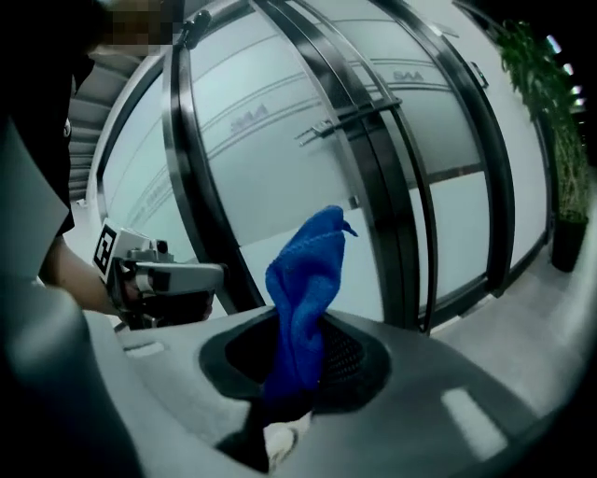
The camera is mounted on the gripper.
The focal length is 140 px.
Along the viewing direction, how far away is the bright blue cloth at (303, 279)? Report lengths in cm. 9.5cm
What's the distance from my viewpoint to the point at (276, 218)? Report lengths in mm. 584mm
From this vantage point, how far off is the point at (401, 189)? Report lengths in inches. 18.6in
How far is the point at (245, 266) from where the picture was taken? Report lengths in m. 0.654m
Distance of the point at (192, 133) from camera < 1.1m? yes
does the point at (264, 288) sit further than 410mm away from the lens yes
